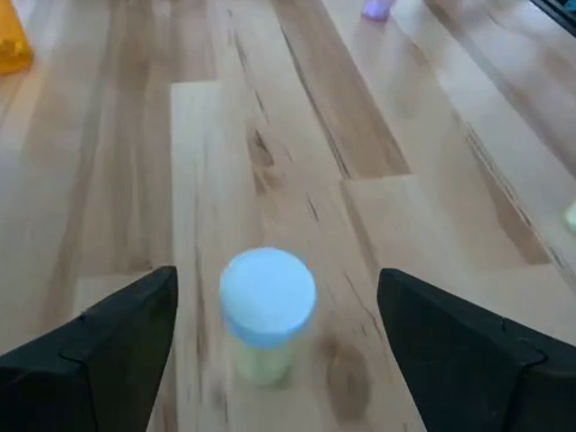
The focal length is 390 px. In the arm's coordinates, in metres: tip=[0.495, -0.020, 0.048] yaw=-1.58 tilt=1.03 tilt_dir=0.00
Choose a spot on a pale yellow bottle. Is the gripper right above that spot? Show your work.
Pale yellow bottle: at (267, 315)
Going straight down, the gripper lands at: (287, 287)
Offset right in the image ≈ -0.006 m
Offset up in the image ≈ -0.009 m
Image right, in the arm's axes = (cos(yaw), sin(yaw)) = (cos(-1.58), sin(-1.58)) = (-0.009, -1.000)
Image up, in the arm's axes = (-sin(yaw), cos(yaw)) = (1.000, -0.009)
Move = offset right × image right + offset up × image up = -0.006 × (-0.009, -1.000) + (-0.009) × (1.000, -0.009) = (-0.009, 0.006) m
Target = tip + move = (0.495, -0.020) + (-0.009, 0.006) = (0.486, -0.014) m
Distance to move = √((-0.009)² + 0.006²) = 0.011 m
Lined up (within 0.02 m)? 0.011 < 0.02, so yes
